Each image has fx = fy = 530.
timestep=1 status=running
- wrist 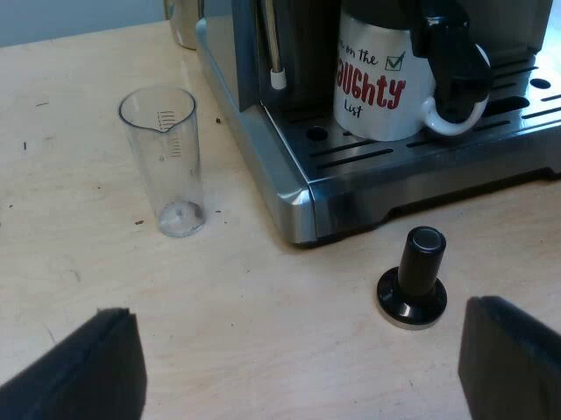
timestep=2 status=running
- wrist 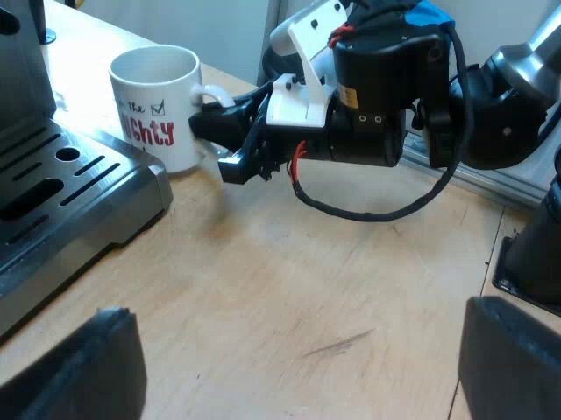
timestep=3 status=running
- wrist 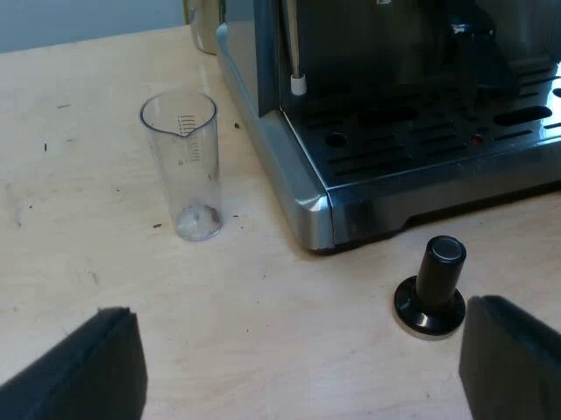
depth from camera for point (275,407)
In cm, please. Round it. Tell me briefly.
34 cm from the camera.
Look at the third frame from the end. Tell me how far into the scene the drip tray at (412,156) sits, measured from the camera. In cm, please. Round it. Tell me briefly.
Estimated at 42 cm.
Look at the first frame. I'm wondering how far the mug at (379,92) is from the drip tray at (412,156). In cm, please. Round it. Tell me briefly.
Close to 6 cm.
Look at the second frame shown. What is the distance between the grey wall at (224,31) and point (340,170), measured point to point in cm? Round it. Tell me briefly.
Roughly 95 cm in a straight line.
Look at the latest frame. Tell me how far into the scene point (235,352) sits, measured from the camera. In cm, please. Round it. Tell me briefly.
36 cm.
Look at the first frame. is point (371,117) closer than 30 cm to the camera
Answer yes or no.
no
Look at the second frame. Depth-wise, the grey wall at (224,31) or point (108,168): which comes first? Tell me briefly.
The closer one is point (108,168).
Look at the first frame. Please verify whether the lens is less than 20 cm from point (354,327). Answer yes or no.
no
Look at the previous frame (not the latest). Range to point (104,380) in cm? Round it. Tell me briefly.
Roughly 10 cm.
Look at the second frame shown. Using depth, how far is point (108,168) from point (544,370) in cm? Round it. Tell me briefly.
roughly 41 cm
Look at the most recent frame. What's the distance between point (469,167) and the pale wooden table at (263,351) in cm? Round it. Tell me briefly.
About 21 cm, straight-line.
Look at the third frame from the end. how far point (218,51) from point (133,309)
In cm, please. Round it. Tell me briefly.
I get 25 cm.
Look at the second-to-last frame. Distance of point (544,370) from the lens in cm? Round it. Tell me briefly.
9 cm.
